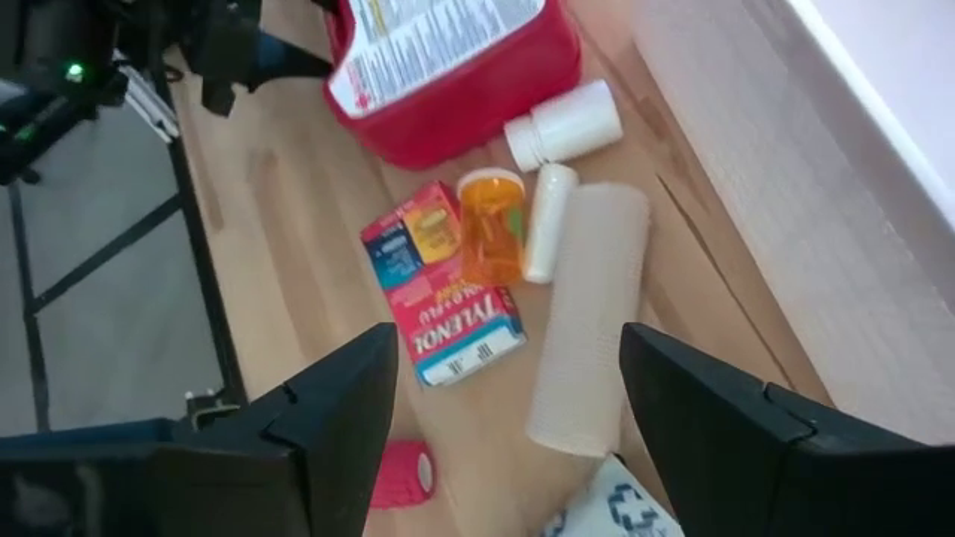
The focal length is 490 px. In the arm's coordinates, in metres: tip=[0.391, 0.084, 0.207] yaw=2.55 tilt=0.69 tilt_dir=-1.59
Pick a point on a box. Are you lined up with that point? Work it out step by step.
Box: at (455, 315)
Spot straight below the gripper: (633, 363)
Gap right in the image ≈ -0.111 m
Gap up in the image ≈ 0.032 m
Image right, in the arm's axes = (cos(yaw), sin(yaw)) = (cos(2.55), sin(2.55)) = (-0.830, 0.558)
Image up, in the arm's axes = (-sin(yaw), cos(yaw)) = (-0.558, -0.830)
Move = gap right × image right + gap up × image up = -0.111 × (-0.830, 0.558) + 0.032 × (-0.558, -0.830) = (0.074, -0.088) m
Target = tip + move = (0.391, 0.084) + (0.074, -0.088) = (0.465, -0.004) m
Length of the move = √(0.074² + (-0.088)²) = 0.115 m
Lined up (within 0.02 m)? 0.115 ≥ 0.02, so no
